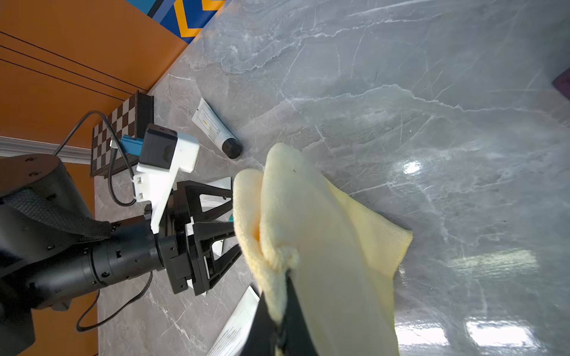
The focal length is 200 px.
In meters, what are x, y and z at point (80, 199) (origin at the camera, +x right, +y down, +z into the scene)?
(-0.177, 0.022, 0.179)

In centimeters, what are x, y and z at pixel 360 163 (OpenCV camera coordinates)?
(10.0, -1.2, 24.3)

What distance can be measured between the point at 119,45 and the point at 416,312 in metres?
0.707

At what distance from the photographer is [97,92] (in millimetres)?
558

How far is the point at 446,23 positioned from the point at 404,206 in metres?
0.184

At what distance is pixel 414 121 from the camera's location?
0.217 metres

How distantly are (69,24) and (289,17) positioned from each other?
0.452 metres

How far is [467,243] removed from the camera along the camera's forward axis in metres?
0.187

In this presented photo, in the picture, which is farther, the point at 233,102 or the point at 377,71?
the point at 233,102

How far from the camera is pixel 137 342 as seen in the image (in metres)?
0.482

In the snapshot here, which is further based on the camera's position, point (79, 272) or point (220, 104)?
point (220, 104)

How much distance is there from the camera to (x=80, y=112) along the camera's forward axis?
0.598 metres

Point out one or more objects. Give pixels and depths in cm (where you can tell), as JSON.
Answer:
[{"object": "yellow cloth", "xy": [327, 246]}, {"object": "black-capped tube", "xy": [213, 126], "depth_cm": 35.9}]

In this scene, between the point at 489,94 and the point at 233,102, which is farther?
the point at 233,102

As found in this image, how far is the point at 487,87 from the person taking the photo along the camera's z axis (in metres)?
0.188

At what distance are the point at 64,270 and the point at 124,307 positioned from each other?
1.584 ft

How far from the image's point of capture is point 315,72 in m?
0.286

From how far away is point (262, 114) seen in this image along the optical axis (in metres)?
0.333
